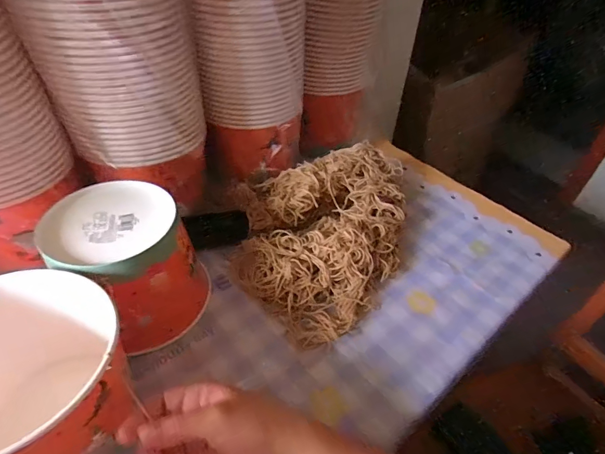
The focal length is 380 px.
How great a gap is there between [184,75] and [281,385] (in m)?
0.367

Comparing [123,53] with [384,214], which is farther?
[384,214]

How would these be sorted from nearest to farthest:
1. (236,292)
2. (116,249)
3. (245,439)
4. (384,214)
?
(245,439), (116,249), (236,292), (384,214)

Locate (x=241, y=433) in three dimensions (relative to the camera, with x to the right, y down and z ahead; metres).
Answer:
(-0.046, 0.159, 0.293)

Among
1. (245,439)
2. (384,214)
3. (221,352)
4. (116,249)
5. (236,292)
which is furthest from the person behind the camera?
(384,214)

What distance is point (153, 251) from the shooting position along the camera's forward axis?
1.291 ft

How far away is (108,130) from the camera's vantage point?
0.441m

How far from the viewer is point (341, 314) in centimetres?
46.9

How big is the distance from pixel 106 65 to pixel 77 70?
2.9 centimetres

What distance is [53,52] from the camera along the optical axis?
38.6cm

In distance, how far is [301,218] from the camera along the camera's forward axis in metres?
0.555

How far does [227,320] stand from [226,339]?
2.9 centimetres

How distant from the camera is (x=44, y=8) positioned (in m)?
0.358

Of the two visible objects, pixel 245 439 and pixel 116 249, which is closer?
pixel 245 439

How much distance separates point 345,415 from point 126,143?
0.379 metres

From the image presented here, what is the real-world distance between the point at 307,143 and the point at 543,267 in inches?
17.62

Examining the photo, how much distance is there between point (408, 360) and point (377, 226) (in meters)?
0.184

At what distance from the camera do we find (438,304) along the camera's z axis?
0.500 metres

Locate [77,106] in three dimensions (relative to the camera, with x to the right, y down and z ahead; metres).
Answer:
(-0.236, -0.126, 0.424)

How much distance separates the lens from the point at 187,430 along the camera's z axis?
0.933 feet

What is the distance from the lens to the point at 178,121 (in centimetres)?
47.9

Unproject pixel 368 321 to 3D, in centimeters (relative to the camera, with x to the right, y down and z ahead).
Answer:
(8.3, 11.9, 47.2)

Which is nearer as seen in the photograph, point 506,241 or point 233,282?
point 233,282
